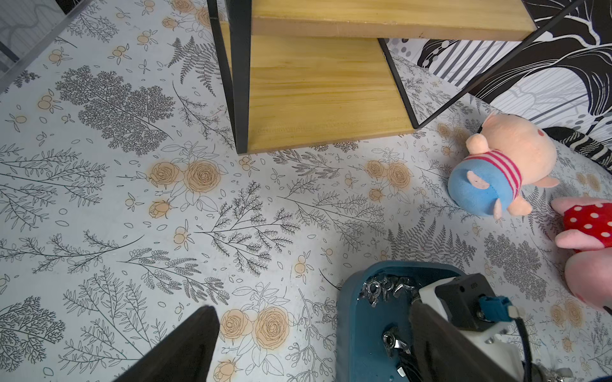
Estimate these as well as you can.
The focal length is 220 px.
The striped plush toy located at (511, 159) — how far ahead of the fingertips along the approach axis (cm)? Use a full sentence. The fingertips would come level with the striped plush toy located at (511, 159) after a forward move of 24.2 cm.
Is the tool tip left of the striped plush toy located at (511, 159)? yep
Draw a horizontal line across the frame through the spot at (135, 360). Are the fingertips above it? Yep.
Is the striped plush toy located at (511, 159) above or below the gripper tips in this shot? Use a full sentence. In the shot, the striped plush toy located at (511, 159) is above the gripper tips.
